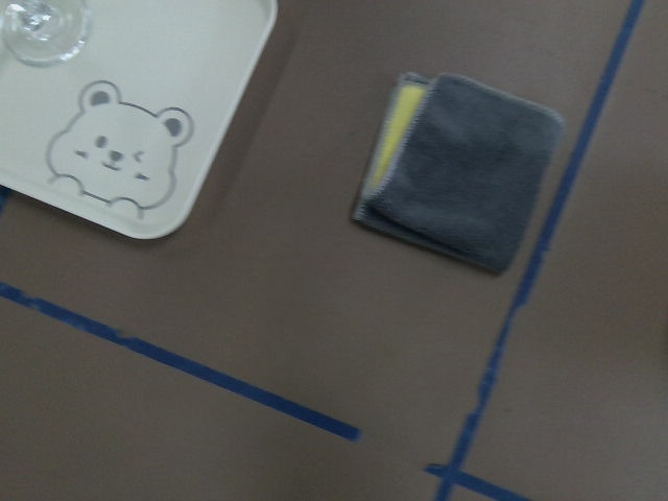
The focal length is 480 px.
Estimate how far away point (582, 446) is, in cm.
34.7
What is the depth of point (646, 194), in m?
0.367
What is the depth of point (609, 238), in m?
0.363
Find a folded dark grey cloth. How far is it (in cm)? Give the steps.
Pixel: (470, 177)
Endpoints: (427, 249), (487, 87)
Apparent size = sqrt((487 - 427)^2 + (249 - 87)^2) = 173 px
Real size ≈ 13.3 cm
Depth = focal length * real size / apparent size = 480 * 13.3 / 173 = 36.9 cm
